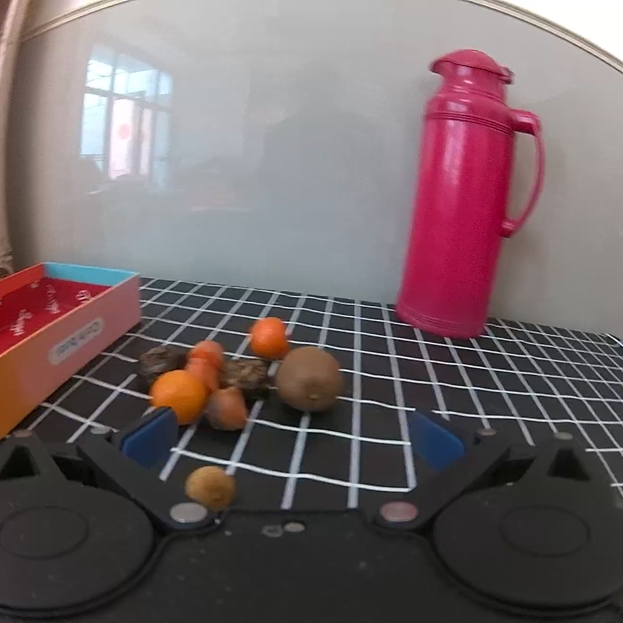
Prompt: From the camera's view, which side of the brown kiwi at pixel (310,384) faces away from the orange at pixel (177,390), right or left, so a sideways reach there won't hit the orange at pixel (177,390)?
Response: right

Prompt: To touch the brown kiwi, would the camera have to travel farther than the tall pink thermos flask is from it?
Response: no

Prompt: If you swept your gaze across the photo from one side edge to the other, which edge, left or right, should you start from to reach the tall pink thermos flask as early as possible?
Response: right

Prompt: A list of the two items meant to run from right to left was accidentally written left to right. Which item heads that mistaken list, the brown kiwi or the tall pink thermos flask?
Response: the brown kiwi

